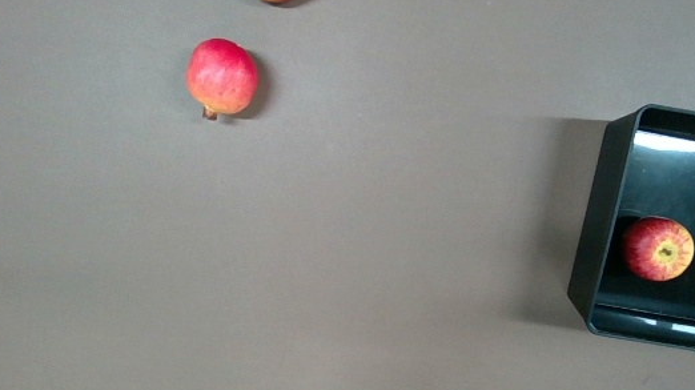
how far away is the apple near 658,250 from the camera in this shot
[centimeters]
56.3
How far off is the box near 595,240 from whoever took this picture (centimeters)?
57.2
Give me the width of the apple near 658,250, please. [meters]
0.075
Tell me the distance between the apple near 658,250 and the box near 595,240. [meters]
0.067
